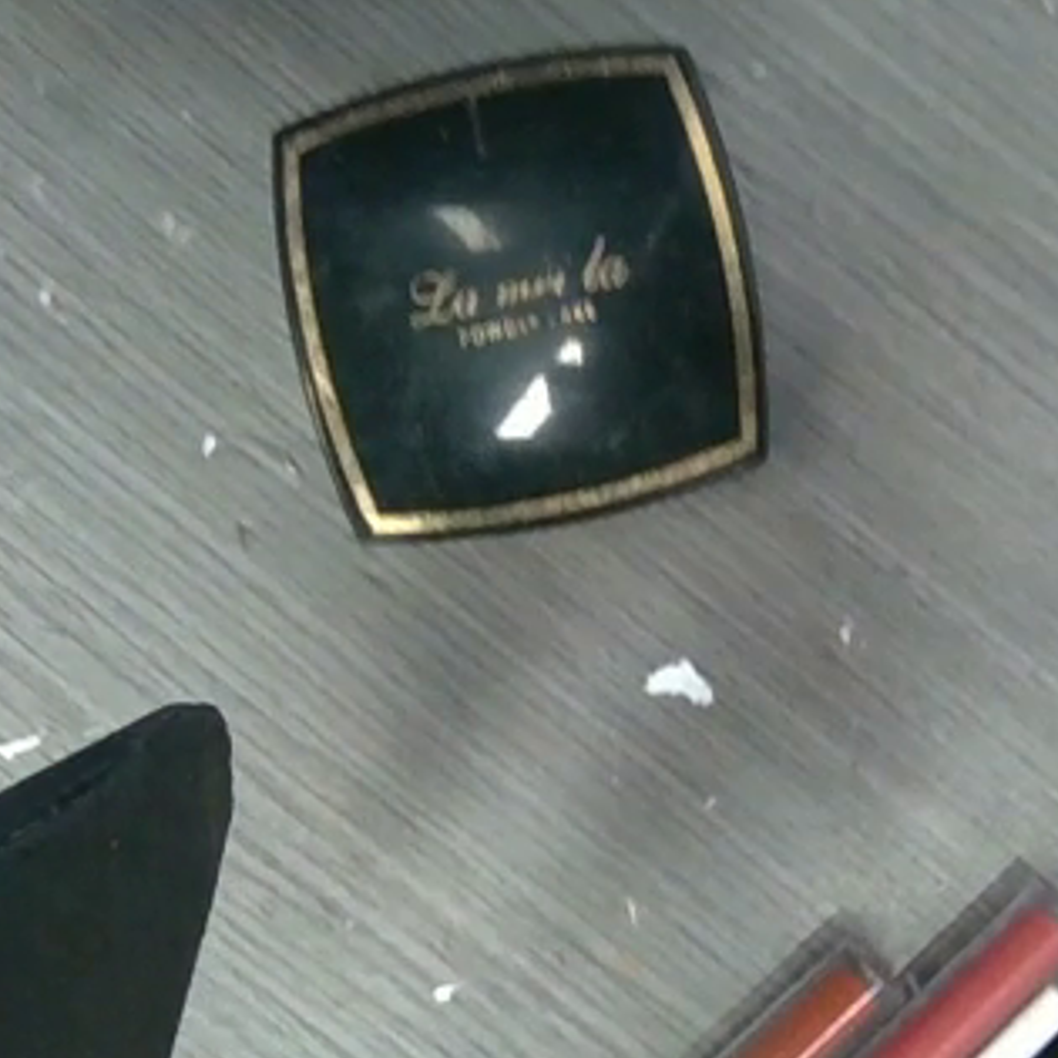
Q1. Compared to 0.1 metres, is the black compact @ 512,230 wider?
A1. nope

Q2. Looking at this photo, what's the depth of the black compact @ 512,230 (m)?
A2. 0.207

